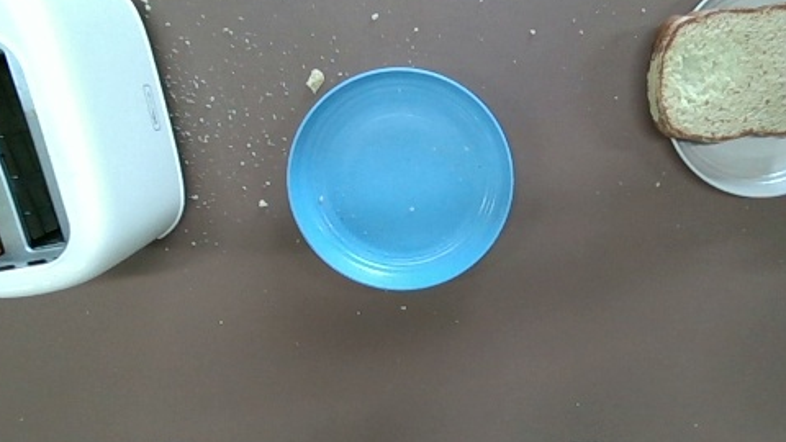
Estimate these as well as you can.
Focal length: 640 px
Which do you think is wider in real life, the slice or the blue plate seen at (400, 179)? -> the blue plate
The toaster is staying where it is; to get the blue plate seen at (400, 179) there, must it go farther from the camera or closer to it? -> closer
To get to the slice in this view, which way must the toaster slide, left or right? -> right
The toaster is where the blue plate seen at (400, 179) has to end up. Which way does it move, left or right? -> left
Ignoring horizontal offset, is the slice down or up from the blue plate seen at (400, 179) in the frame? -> up
